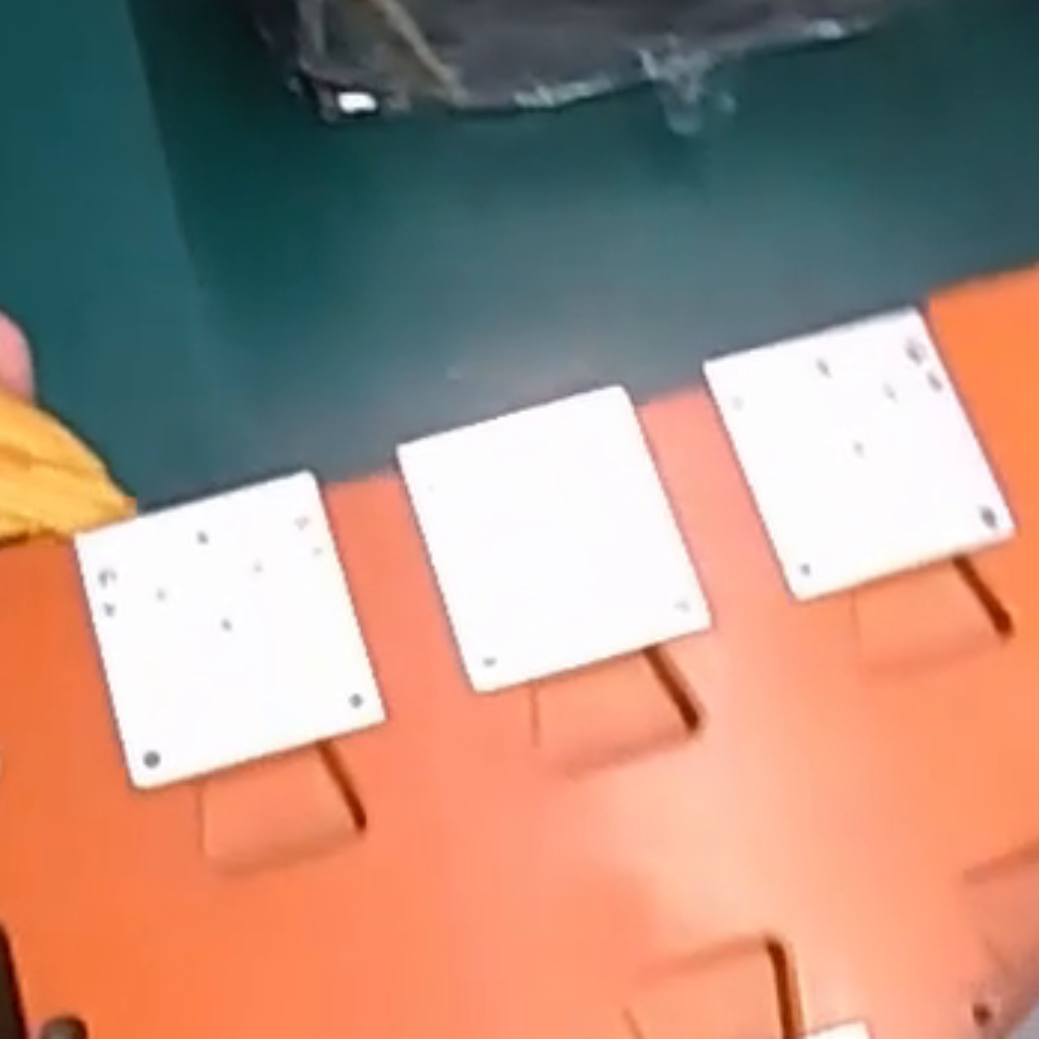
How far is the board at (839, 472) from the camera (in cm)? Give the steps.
Endpoints: (810, 334), (906, 571)
Real span ≈ 4.7 cm
Span in the image = √((906 − 810)² + (571 − 334)²) = 256 px
Focal length ≈ 2020 px
Depth = focal length × real span ÷ span in the image = 2020 × 4.7 ÷ 256 = 37.1 cm
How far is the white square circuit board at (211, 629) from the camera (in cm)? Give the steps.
Endpoints: (183, 504), (258, 760)
Real span ≈ 4.7 cm
Span in the image = √((258 − 183)² + (760 − 504)²) = 267 px
Depth = focal length × real span ÷ span in the image = 2020 × 4.7 ÷ 267 = 35.6 cm
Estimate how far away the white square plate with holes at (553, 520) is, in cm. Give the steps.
Endpoints: (514, 412), (593, 663)
Real span ≈ 4.7 cm
Span in the image = √((593 − 514)² + (663 − 412)²) = 263 px
Depth = focal length × real span ÷ span in the image = 2020 × 4.7 ÷ 263 = 36.1 cm
